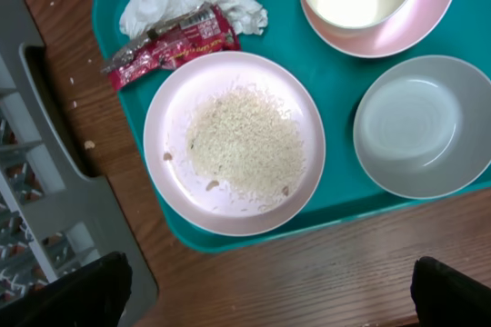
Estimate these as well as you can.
- Suppose a half-photo thumbnail must exclude the red foil wrapper. Which half, left or right, should it show?
- right
- Imagine arms parked at each side of the frame. Which arm, left or right, would need to stretch less to reach the red foil wrapper?
- left
